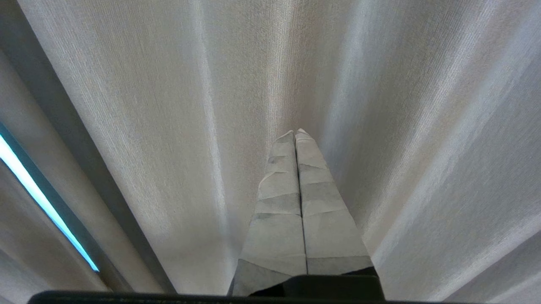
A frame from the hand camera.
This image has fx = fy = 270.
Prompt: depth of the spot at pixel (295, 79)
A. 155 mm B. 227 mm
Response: B

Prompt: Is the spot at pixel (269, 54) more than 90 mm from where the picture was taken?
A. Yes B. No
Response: A

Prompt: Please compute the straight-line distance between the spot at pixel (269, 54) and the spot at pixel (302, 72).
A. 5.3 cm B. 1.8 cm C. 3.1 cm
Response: C

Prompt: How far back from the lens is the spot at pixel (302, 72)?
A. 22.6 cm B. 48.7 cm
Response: A

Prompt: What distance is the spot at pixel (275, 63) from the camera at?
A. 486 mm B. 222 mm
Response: B

